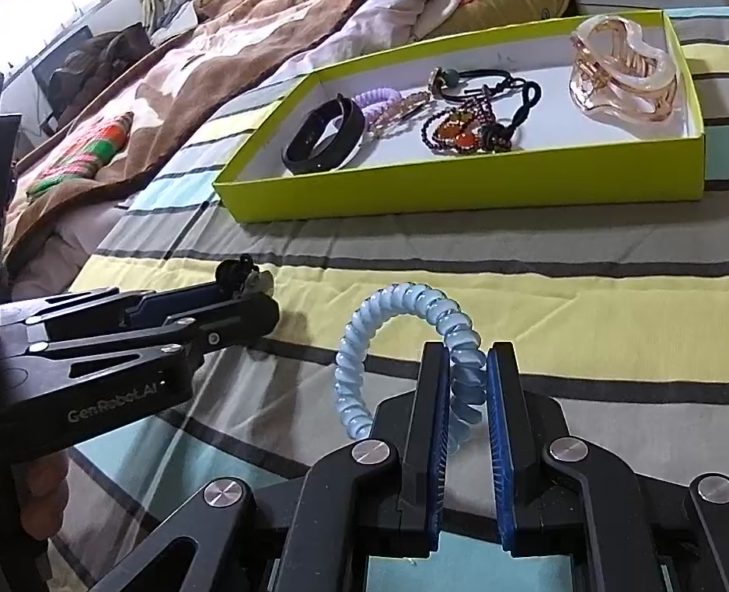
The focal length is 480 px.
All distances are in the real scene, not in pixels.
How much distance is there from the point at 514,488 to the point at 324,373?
0.447ft

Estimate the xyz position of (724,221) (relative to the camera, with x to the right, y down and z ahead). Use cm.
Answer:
(14.5, -2.7, 15.2)

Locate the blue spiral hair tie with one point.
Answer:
[388, 339]

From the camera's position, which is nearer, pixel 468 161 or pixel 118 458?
pixel 468 161

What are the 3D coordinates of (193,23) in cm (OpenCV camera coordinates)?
(-102.4, -143.2, 221.8)

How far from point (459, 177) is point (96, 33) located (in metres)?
2.899

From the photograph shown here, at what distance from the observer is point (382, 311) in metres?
0.148

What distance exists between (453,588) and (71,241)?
2.408 ft

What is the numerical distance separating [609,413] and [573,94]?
186mm

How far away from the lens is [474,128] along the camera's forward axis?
0.816ft

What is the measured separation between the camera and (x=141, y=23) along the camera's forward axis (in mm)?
2210

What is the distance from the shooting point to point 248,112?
1.556 ft

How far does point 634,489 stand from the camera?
6.3cm

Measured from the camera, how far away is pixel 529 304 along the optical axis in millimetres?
177

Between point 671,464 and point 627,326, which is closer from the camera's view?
point 671,464

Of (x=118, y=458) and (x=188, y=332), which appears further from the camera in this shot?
(x=118, y=458)

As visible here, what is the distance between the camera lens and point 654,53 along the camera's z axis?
0.187 m

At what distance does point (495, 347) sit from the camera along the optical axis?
112 millimetres
